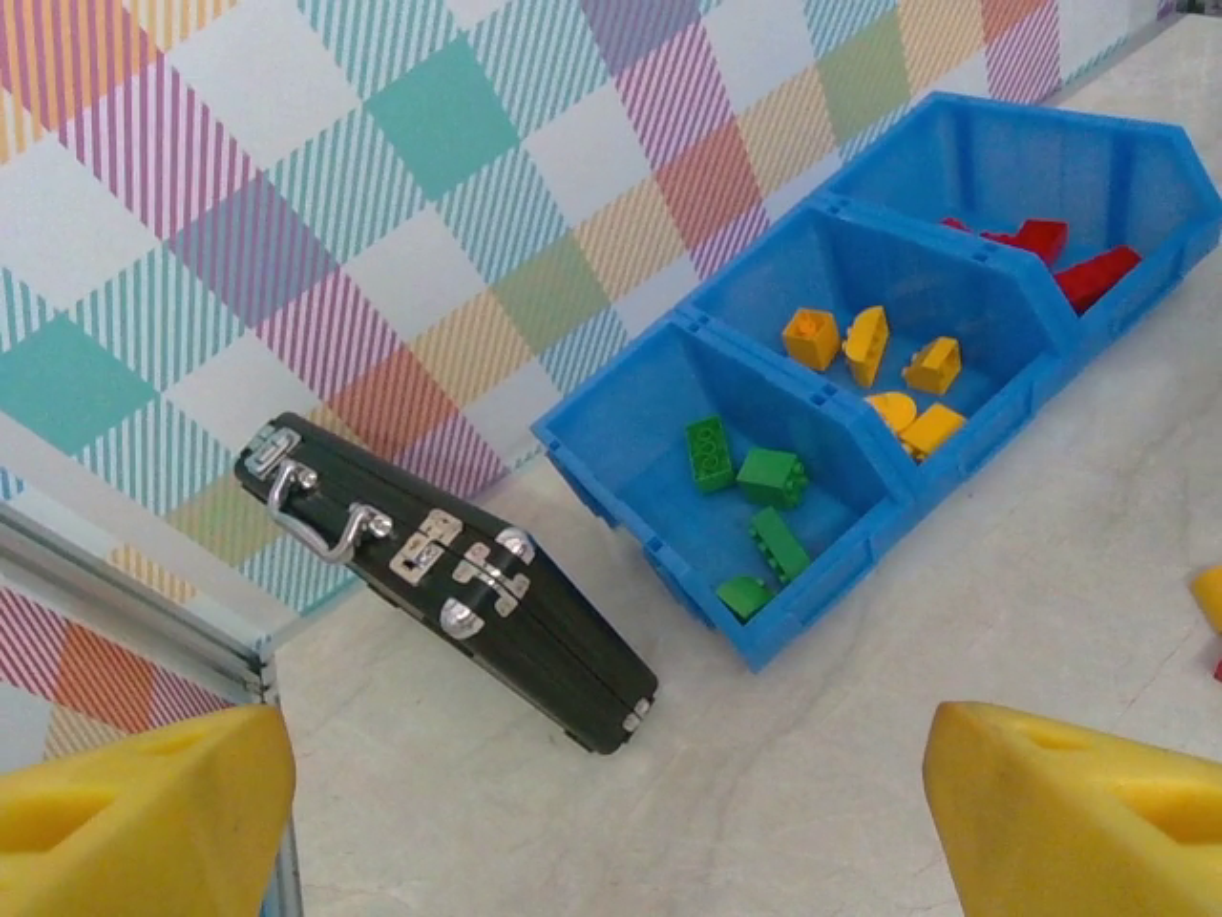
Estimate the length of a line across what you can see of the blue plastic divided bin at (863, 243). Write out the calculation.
True span: about 45.1 cm
Opposite edges: (646, 547), (1139, 125)
Span in pixels = sqrt((1139 - 646)^2 + (547 - 125)^2) = 649 px
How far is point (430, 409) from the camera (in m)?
0.698
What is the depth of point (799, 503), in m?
0.574
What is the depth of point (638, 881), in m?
0.461
